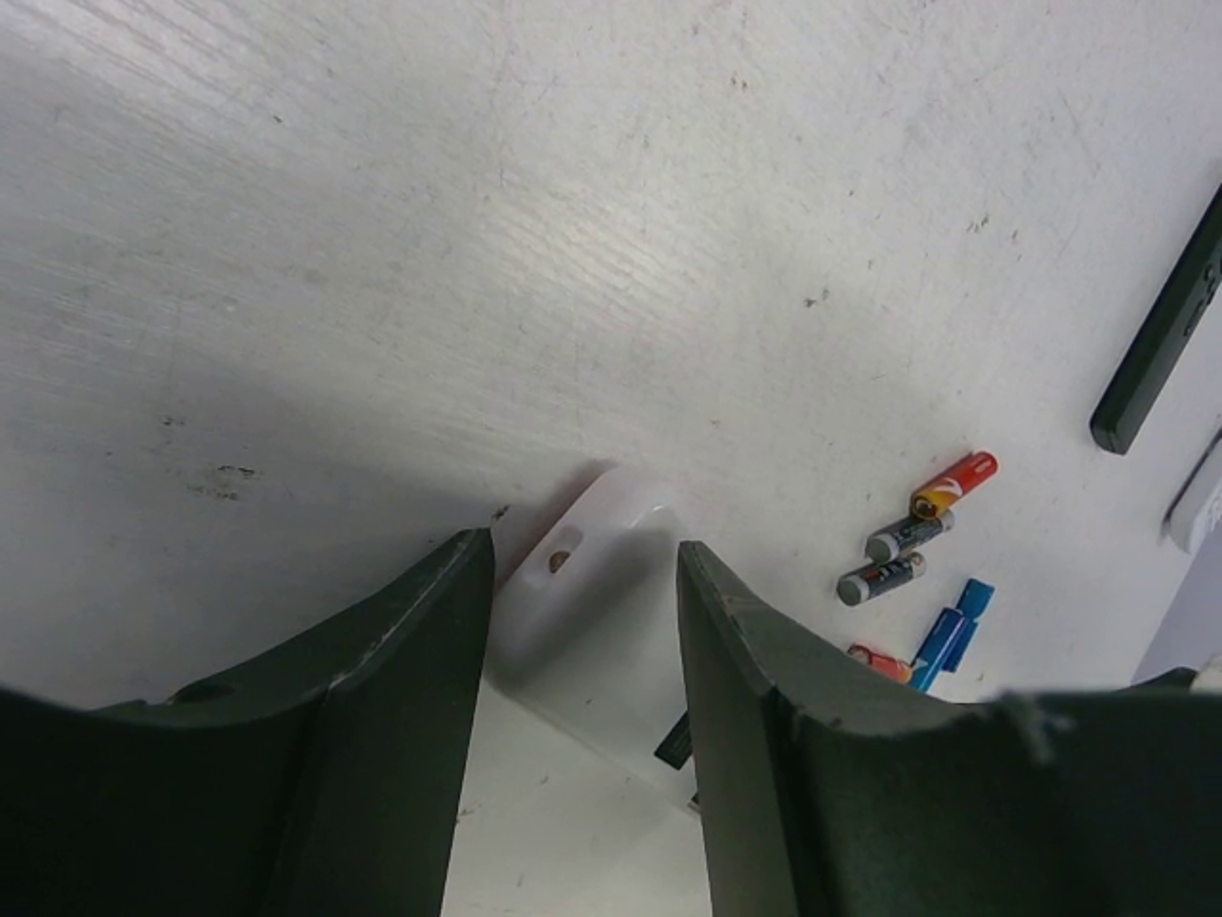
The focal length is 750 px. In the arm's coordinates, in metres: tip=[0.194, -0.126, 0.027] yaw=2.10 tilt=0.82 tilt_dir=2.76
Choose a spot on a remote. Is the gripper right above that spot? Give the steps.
Remote: pixel (1190, 287)
Spot straight below the gripper: (551, 533)
Error right in the image ≈ 0.364 m
Error up in the image ≈ 0.012 m
Image right, in the arm's axes = (cos(yaw), sin(yaw)) = (cos(2.10), sin(2.10)) = (-0.505, 0.863)
Image up, in the arm's axes = (-sin(yaw), cos(yaw)) = (-0.863, -0.505)
Move = error right × image right + error up × image up = 0.364 × (-0.505, 0.863) + 0.012 × (-0.863, -0.505) = (-0.194, 0.308) m
Goal = tip + move = (0.194, -0.126) + (-0.194, 0.308) = (0.000, 0.182) m
Distance to move = √((-0.194)² + 0.308²) = 0.364 m
Lined up (within 0.02 m)? 0.364 ≥ 0.02, so no
